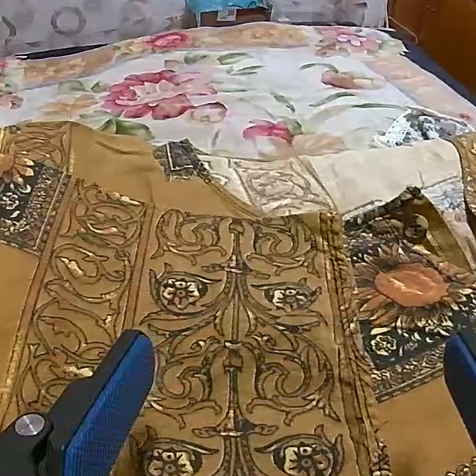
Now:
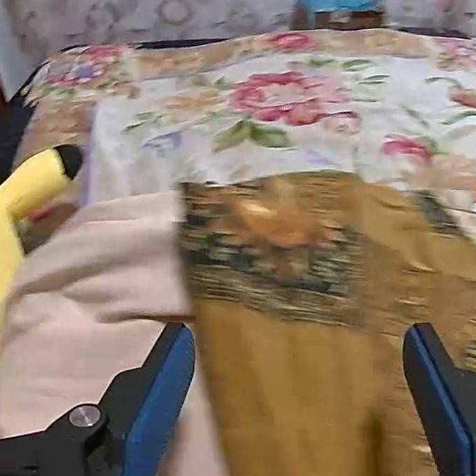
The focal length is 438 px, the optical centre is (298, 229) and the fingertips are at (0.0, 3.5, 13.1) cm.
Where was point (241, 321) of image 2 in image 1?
out of view
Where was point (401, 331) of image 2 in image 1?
[81, 256]
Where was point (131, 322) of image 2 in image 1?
out of view
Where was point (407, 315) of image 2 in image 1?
[92, 242]
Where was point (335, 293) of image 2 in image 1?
[11, 218]
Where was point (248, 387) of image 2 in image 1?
out of view
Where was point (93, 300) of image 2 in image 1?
out of view
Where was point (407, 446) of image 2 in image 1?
[45, 358]
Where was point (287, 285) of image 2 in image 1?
out of view
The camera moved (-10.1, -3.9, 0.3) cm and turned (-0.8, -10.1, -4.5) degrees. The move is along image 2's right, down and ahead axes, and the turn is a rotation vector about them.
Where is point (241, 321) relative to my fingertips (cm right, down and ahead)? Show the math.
Match in image 1: out of view, so can't triangulate
Depth by eye ≈ 15.0 cm
Right of the camera = (x - centre x) * depth / focal length = (241 - 298) * 15.0 / 438 = -2.0 cm
Down from the camera = (y - centre y) * depth / focal length = (321 - 229) * 15.0 / 438 = 3.2 cm
From the fingertips = (right, down, depth) - fingertips = (-2.0, 3.2, 15.0) - (0.0, 3.5, 13.1) = (-2.0, -0.3, 1.9) cm
Would the fingertips close on that exact spot? no
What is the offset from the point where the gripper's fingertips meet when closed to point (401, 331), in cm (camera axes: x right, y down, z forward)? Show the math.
Match in image 1: (81, 256)
Lens distortion: too large to triangulate
Depth by eye ≈ 17.1 cm
Right of the camera ≈ 4.2 cm
Down from the camera ≈ 4.1 cm
From the fingertips = (right, down, depth) - fingertips = (4.2, 4.1, 17.1) - (0.0, 3.5, 13.1) = (4.2, 0.6, 4.0) cm
Would the fingertips close on that exact spot? no
